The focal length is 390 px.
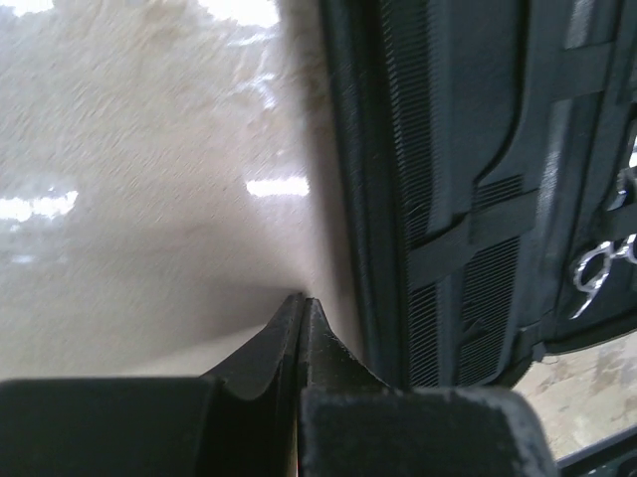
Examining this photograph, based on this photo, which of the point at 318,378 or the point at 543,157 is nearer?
the point at 318,378

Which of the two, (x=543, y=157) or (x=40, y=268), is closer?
(x=40, y=268)

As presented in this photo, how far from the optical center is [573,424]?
30.6cm

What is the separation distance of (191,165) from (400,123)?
0.06 metres

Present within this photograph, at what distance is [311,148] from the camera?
0.13 metres

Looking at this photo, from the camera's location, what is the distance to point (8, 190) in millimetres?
101

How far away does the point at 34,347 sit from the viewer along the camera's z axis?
12.2cm

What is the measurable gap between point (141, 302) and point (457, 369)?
145 millimetres

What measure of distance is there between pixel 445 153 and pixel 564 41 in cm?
6.3

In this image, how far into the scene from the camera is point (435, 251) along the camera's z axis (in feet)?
0.47

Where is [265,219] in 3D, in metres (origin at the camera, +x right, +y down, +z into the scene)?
(-0.020, -0.008, 0.132)

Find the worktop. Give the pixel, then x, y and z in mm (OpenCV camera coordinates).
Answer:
(149, 199), at (-52, -13, 115)

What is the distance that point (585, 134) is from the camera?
0.16 m

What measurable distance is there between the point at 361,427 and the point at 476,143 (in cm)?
12.5

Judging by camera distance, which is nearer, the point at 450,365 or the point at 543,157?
the point at 543,157

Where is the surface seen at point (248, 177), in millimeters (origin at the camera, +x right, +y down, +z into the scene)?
(-24, -20, 123)

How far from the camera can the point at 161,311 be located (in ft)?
0.43

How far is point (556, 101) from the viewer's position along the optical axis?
14.7 centimetres
